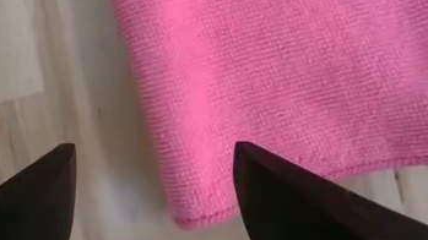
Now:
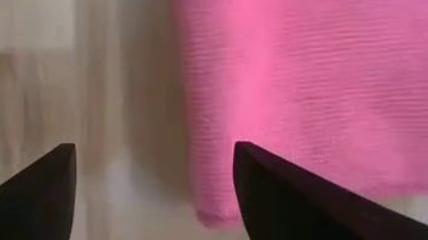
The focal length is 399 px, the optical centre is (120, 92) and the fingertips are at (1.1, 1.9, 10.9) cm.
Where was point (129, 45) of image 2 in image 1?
[91, 81]
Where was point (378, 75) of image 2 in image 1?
[308, 74]
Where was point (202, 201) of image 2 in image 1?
[175, 207]
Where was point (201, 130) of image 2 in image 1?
[162, 145]
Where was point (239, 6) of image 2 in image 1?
[176, 34]
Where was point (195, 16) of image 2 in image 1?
[140, 48]
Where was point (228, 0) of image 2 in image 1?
[166, 30]
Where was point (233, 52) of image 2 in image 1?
[178, 73]
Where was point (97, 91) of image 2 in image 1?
[71, 125]
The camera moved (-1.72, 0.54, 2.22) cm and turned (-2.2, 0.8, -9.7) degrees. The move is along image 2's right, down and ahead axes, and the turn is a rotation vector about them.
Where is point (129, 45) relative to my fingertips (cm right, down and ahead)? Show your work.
Match in image 1: (91, 81)
Lens distortion: small
Corrected for the turn = (91, 81) rotated by (2.2, -0.8, 9.7) degrees = (89, 60)
Parallax in x = 89 - 129 = -40 px
Pixels from centre = 89 - 120 = -31 px
Depth = (focal length * move right - pixels from centre * move ahead) / parallax = (399 * (-1.72) - (-31) * 2.22) / (-40) = (-686.28 - (-68.82)) / (-40) = -617.46 / (-40) = 15.4 cm
Right of the camera = (x - centre x) * depth / focal length = (129 - 120) * 15.4 / 399 = 0.3 cm
Down from the camera = (y - centre y) * depth / focal length = (45 - 92) * 15.4 / 399 = -1.8 cm
From the fingertips = (right, down, depth) - fingertips = (0.3, -1.8, 15.4) - (1.1, 1.9, 10.9) = (-0.8, -3.7, 4.5) cm
Between the fingers? no
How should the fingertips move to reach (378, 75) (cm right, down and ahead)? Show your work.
Match in image 1: (308, 74)
Lens distortion: small
Corrected for the turn = (308, 74) rotated by (2.2, -0.8, 9.7) degrees = (303, 90)
Parallax in x = 303 - 378 = -75 px
Pixels from centre = 303 - 120 = 183 px
Depth = (focal length * move right - pixels from centre * move ahead) / parallax = (399 * (-1.72) - 183 * 2.22) / (-75) = (-686.28 - 406.26) / (-75) = -1092.54 / (-75) = 14.6 cm
Right of the camera = (x - centre x) * depth / focal length = (378 - 120) * 14.6 / 399 = 9.4 cm
Down from the camera = (y - centre y) * depth / focal length = (75 - 92) * 14.6 / 399 = -0.6 cm
From the fingertips = (right, down, depth) - fingertips = (9.4, -0.6, 14.6) - (1.1, 1.9, 10.9) = (8.3, -2.5, 3.7) cm
Between the fingers? no
